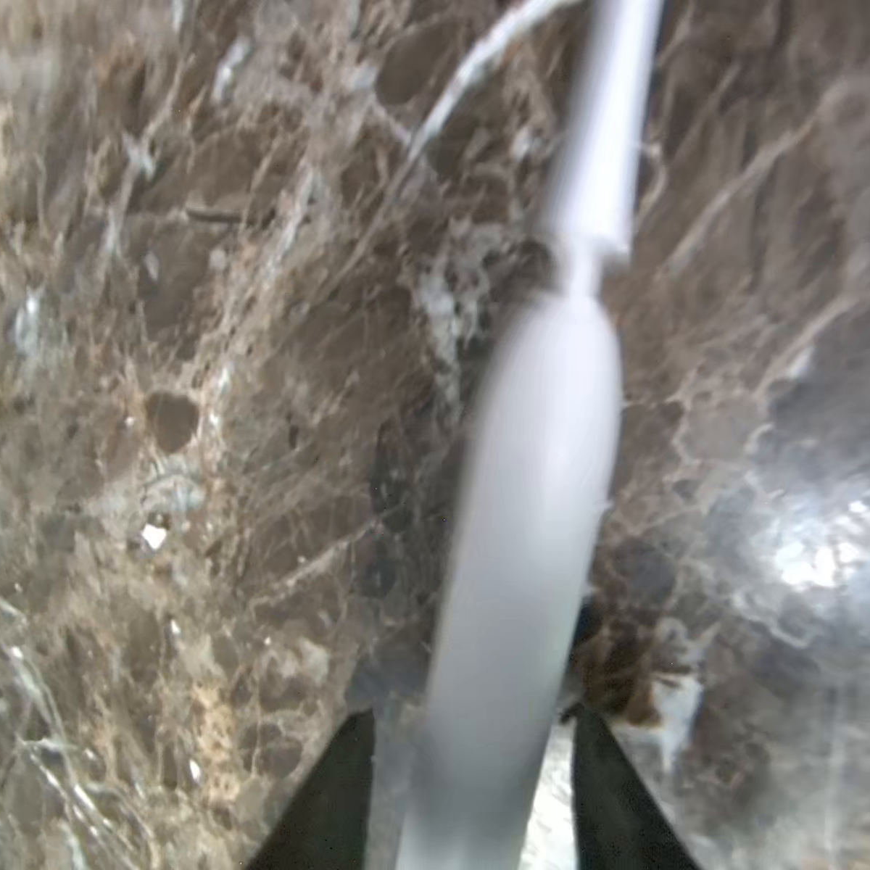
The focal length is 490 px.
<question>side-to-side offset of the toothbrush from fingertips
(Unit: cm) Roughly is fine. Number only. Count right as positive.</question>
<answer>1</answer>
